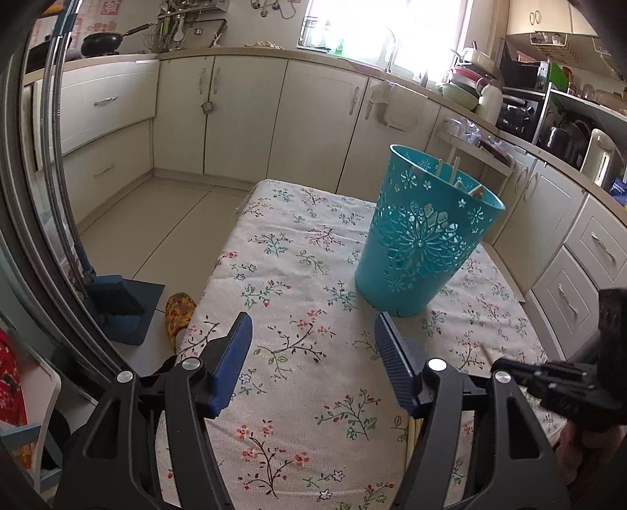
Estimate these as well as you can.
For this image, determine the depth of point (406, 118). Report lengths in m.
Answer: ~0.838 m
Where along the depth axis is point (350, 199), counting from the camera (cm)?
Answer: ~45.2 cm
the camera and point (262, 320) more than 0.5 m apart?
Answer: No
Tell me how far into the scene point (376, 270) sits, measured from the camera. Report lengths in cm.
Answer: ~24.1 cm
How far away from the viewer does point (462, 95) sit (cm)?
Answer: ~84.5 cm
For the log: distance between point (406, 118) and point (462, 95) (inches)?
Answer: ~17.4 in
